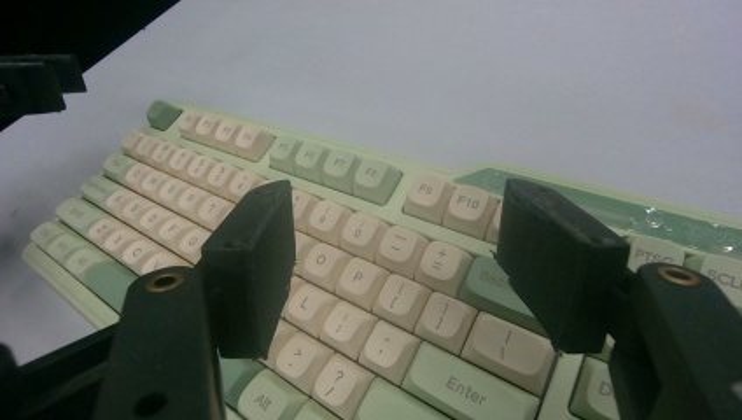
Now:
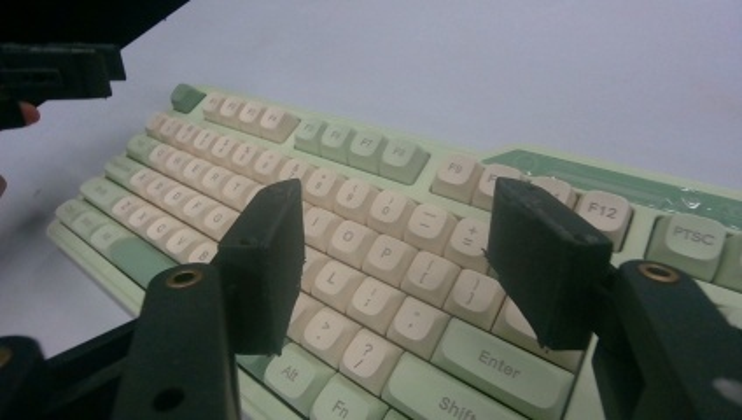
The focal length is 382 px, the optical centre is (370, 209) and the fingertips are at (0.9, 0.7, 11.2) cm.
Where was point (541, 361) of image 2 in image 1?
[508, 386]
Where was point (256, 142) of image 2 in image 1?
[232, 161]
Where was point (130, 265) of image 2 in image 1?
[106, 290]
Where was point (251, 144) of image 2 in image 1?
[226, 164]
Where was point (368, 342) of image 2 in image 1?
[339, 368]
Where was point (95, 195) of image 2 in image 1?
[71, 217]
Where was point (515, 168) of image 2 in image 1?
[483, 189]
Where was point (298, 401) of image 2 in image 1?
out of view
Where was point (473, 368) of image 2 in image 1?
[441, 394]
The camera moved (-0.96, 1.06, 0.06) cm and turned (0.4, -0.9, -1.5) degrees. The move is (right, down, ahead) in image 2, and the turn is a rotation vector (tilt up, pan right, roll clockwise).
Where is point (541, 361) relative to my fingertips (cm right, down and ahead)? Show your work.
Same point in image 1: (508, 386)
Lens distortion: small
Corrected for the turn = (508, 386) rotated by (-0.4, 0.9, 1.5) degrees = (511, 394)
Parallax in y = 394 − 361 = 33 px
Pixels from centre = 394 − 209 = 185 px
Depth = (focal length × move down − pixels from centre × move ahead) ÷ parallax = (382 × 1.06 − 185 × 0.06) ÷ 33 = (404.92 − 11.1) ÷ 33 = 393.82 ÷ 33 = 11.9 cm
Right of the camera = (x − centre x) × depth ÷ focal length = (541 − 370) × 11.9 ÷ 382 = 5.3 cm
Down from the camera = (y − centre y) × depth ÷ focal length = (361 − 209) × 11.9 ÷ 382 = 4.7 cm
From the fingertips = (right, down, depth) − fingertips = (5.3, 4.7, 11.9) − (0.9, 0.7, 11.2) = (4.4, 4.0, 0.7) cm
Between the fingers? no
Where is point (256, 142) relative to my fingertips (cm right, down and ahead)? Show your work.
Same point in image 1: (232, 161)
Lens distortion: small
Corrected for the turn = (232, 161) rotated by (-0.4, 0.9, 1.5) degrees = (240, 160)
Parallax in y = 160 − 142 = 18 px
Pixels from centre = 160 − 209 = -49 px
Depth = (focal length × move down − pixels from centre × move ahead) ÷ parallax = (382 × 1.06 − (-49) × 0.06) ÷ 18 = (404.92 − (-2.94)) ÷ 18 = 407.86 ÷ 18 = 22.7 cm
Right of the camera = (x − centre x) × depth ÷ focal length = (256 − 370) × 22.7 ÷ 382 = -6.8 cm
Down from the camera = (y − centre y) × depth ÷ focal length = (142 − 209) × 22.7 ÷ 382 = -4.0 cm
From the fingertips = (right, down, depth) − fingertips = (-6.8, -4.0, 22.7) − (0.9, 0.7, 11.2) = (-7.7, -4.7, 11.5) cm
Between the fingers? no
